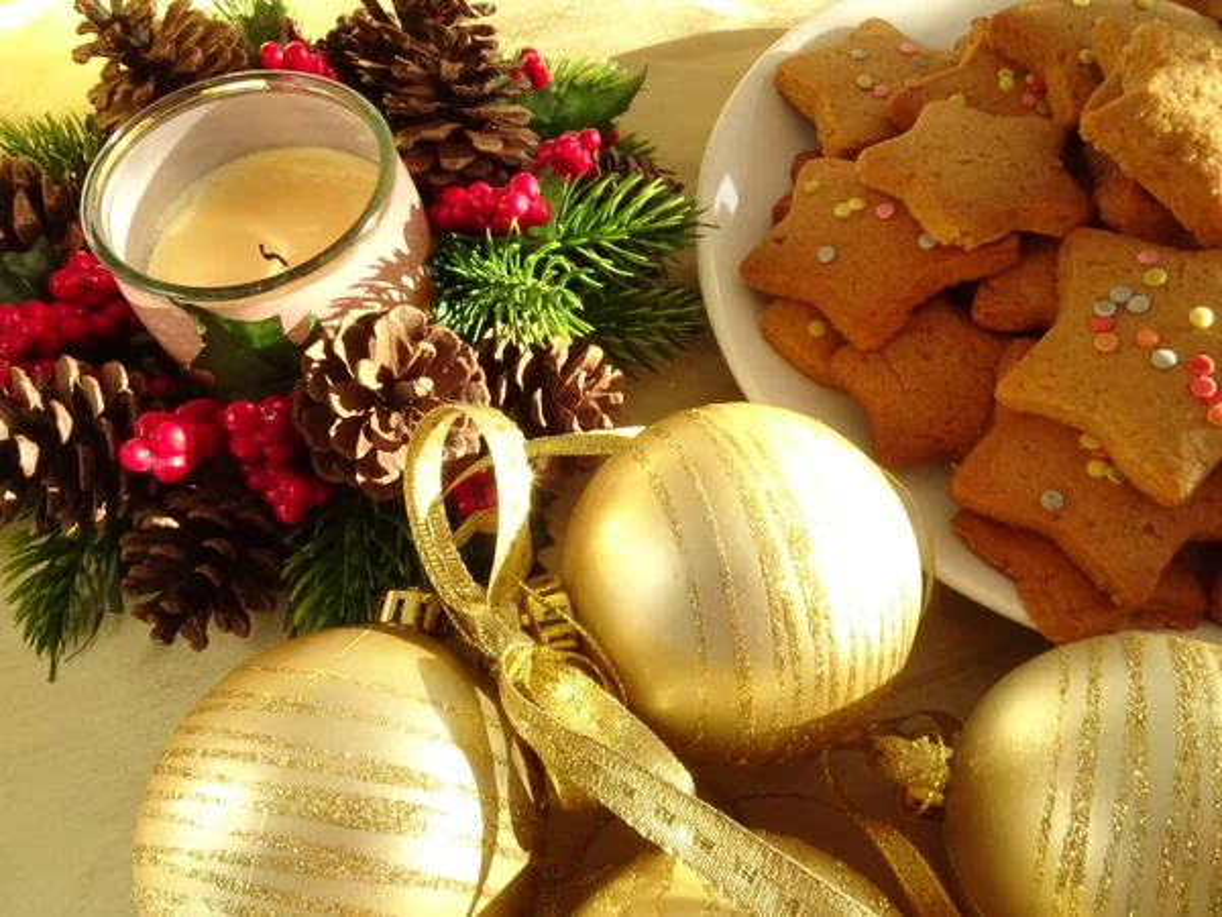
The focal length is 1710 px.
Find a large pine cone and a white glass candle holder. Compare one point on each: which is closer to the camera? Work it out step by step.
Large pine cone: pixel (381, 396), depth ≈ 34.4 cm
White glass candle holder: pixel (220, 141), depth ≈ 38.9 cm
Compare the depths: 34.4 < 38.9
Closer to the camera: large pine cone
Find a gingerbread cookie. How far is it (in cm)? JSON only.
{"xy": [860, 255], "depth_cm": 40.0}
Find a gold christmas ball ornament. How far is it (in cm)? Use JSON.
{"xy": [744, 579], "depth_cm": 30.8}
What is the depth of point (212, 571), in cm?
36.2
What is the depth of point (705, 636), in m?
0.309
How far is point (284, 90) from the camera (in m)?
0.379
